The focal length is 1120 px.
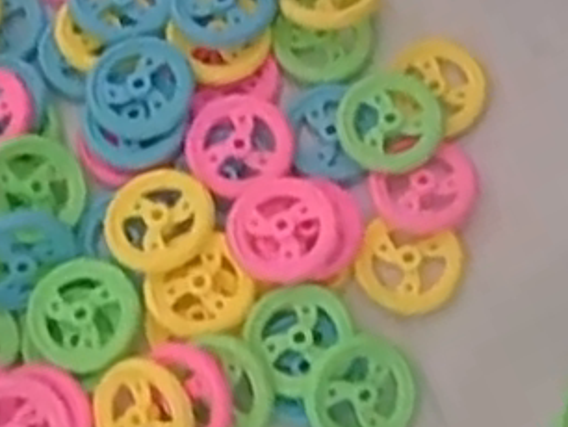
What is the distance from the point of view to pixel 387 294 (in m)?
0.299

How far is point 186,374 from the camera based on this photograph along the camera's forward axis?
0.952 feet

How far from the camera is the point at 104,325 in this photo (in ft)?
0.992

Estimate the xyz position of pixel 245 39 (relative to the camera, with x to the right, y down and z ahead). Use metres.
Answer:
(-0.011, -0.049, 0.318)

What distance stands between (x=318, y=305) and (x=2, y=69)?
11.2cm

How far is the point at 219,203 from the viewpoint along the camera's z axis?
0.308 meters

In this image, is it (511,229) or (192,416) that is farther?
(511,229)

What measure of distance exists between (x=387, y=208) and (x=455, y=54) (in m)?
0.051

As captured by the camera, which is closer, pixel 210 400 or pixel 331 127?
pixel 210 400

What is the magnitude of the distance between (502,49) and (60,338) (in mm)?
163

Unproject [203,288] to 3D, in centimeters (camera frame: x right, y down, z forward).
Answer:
(-2.1, 2.0, 29.9)

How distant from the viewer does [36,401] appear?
29.0 cm

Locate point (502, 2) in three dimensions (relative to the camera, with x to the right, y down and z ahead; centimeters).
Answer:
(7.0, -6.8, 35.6)

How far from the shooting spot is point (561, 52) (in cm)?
34.9

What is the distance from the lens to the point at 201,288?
29.9cm

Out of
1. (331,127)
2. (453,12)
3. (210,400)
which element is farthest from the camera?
(453,12)

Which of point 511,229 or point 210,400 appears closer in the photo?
point 210,400

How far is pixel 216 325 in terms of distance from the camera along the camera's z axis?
0.297m

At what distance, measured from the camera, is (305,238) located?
0.982 ft

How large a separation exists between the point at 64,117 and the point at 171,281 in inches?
2.40

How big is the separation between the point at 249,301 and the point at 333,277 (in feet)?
0.076

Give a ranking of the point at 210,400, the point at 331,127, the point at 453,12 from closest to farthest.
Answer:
the point at 210,400 < the point at 331,127 < the point at 453,12

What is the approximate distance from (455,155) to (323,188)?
0.038 m
